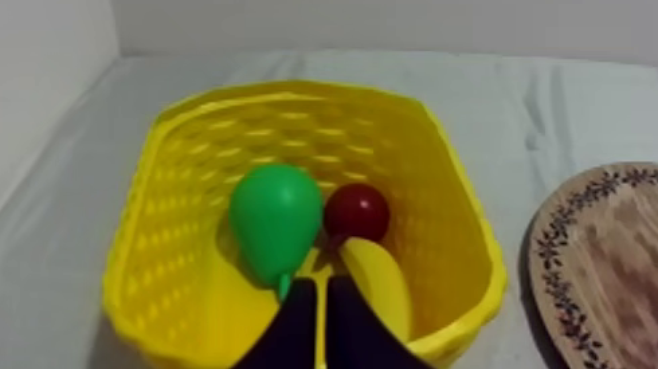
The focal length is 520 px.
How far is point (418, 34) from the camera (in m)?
0.677
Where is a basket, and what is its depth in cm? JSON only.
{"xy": [194, 187], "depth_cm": 37.6}
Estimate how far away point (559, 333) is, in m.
0.296
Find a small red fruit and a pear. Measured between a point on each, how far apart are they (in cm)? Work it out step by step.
Small red fruit: pixel (357, 208), depth ≈ 36.4 cm
Pear: pixel (275, 220), depth ≈ 33.9 cm
Offset in the image plane ≈ 5.6 cm
Depth offset = 36.4 - 33.9 = 2.5 cm
Straight-line distance = sqrt(offset in the image plane^2 + depth offset^2) = sqrt(5.6^2 + 2.5^2) = 6.1 cm
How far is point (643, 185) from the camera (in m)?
0.407
